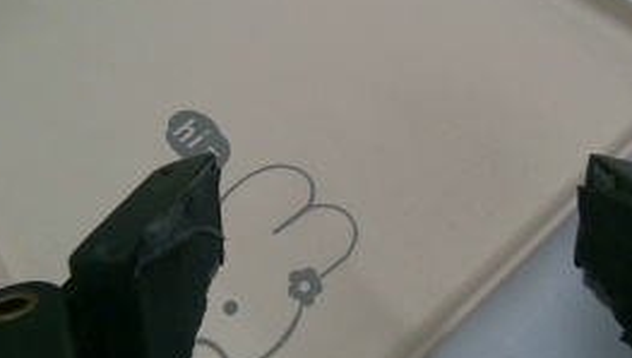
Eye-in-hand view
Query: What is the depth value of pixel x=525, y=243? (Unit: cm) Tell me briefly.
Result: Maybe 17.3 centimeters.
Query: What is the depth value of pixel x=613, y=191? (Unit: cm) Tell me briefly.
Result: Maybe 8.4 centimeters.
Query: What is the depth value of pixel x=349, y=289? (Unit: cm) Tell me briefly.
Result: Maybe 16.8 centimeters.
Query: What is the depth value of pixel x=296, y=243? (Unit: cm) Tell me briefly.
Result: Maybe 17.7 centimeters.
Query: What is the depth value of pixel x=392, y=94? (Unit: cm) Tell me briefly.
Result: Maybe 20.9 centimeters.
